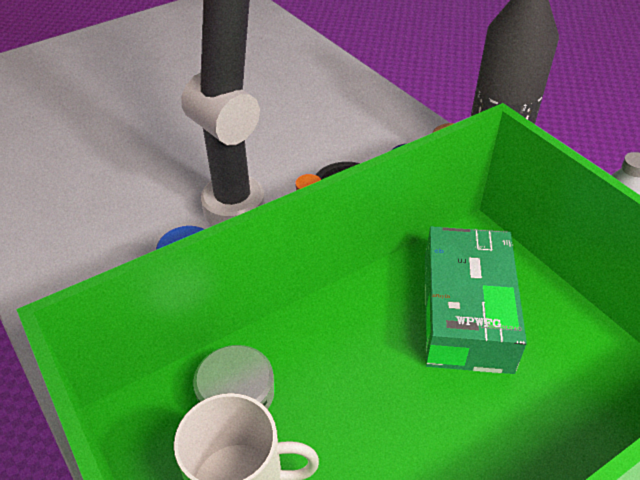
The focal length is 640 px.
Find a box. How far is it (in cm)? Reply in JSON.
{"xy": [472, 301], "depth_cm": 72.0}
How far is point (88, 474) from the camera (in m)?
0.473
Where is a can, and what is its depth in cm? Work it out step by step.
Location: (235, 374)
Edges: (195, 372), (273, 379)
Size in pixels = sqrt((273 - 195)^2 + (379 - 372)^2) = 78 px
Real size ≈ 8.4 cm
Distance = focal length * real size / size in pixels = 640 * 8.4 / 78 = 68.9 cm
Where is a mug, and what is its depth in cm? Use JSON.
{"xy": [235, 443], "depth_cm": 66.0}
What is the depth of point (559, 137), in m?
2.088
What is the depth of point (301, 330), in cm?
76.8
